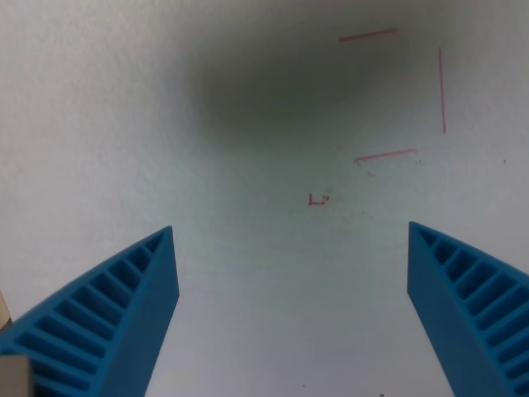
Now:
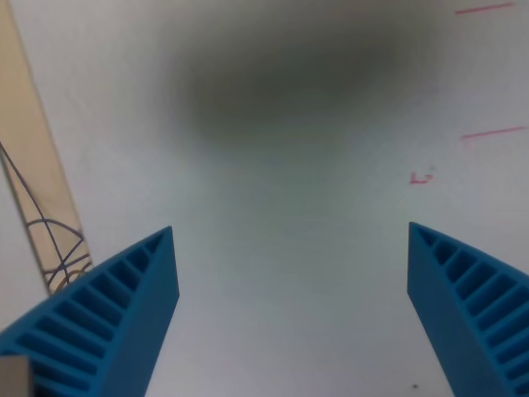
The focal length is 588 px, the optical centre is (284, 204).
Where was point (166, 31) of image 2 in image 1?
[48, 62]
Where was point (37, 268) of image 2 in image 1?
out of view
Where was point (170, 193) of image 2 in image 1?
[66, 219]
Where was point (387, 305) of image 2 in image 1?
[291, 323]
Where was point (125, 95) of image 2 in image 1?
[13, 125]
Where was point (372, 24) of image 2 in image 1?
[252, 52]
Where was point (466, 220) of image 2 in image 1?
[361, 240]
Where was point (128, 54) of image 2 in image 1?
[13, 85]
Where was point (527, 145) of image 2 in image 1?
[414, 167]
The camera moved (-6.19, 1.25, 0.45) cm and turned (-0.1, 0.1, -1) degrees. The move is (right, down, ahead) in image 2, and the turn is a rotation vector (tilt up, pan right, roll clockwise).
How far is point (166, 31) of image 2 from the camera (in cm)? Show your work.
Match in image 1: (48, 62)
Lens distortion: small
Without the rotation = (48, 62) rotated by (0.1, -0.1, 1) degrees = (49, 57)
Disparity in x = 49 - 166 = -117 px
Pixels from centre = 49 - 284 = -235 px
Depth = (focal length · move right - pixels from centre · move ahead) / disparity = (588 · (-6.19) - (-235) · 0.45) / (-117) = (-3639.72 - (-105.75)) / (-117) = -3533.97 / (-117) = 30.2 cm
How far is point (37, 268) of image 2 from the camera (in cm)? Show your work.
Match in image 1: out of view, so can't triangulate
Estimated depth ≈ 36.3 cm
